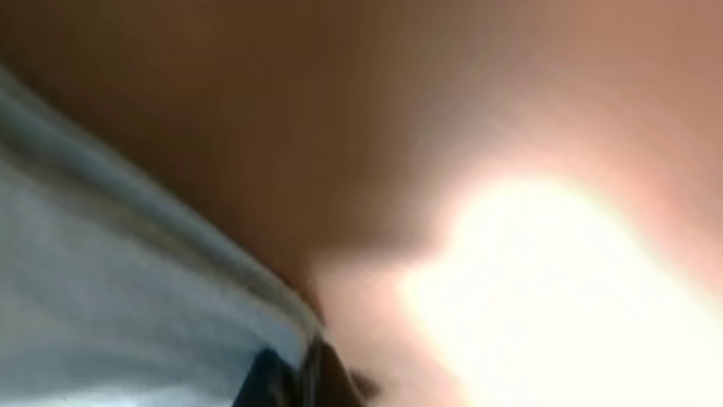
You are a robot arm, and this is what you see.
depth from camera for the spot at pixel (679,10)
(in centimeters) 7.9 cm
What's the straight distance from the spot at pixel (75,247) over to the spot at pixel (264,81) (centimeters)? 4.0 cm
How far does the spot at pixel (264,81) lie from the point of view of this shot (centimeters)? 7.9 cm
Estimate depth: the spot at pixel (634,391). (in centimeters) 10.4 cm
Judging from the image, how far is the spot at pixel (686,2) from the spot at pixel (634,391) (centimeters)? 6.1 cm
